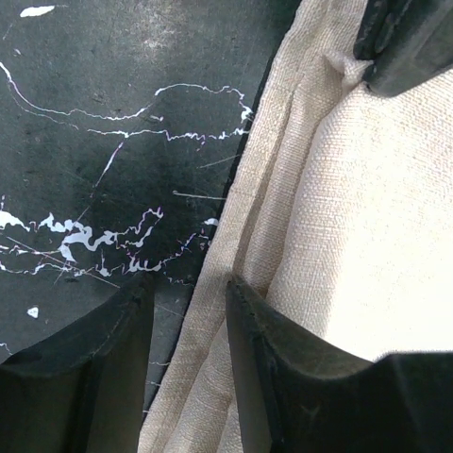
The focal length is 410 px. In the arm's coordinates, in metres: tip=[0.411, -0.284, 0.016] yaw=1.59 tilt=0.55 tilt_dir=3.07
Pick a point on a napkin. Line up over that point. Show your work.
Napkin: at (444, 216)
Going straight down, the gripper lands at: (187, 277)
Gap right in the picture ≈ 0.089 m
Gap up in the picture ≈ 0.025 m
Picture right, in the arm's axes = (cos(yaw), sin(yaw)) = (cos(1.59), sin(1.59)) = (-0.019, 1.000)
Picture up, in the arm's axes = (-sin(yaw), cos(yaw)) = (-1.000, -0.019)
Move = gap right × picture right + gap up × picture up = 0.089 × (-0.019, 1.000) + 0.025 × (-1.000, -0.019) = (-0.027, 0.089) m
Target = tip + move = (0.411, -0.284) + (-0.027, 0.089) = (0.384, -0.195) m
Distance to move = √((-0.027)² + 0.089²) = 0.093 m
Lined up before moving (within 0.02 m)? 0.093 ≥ 0.02, so no
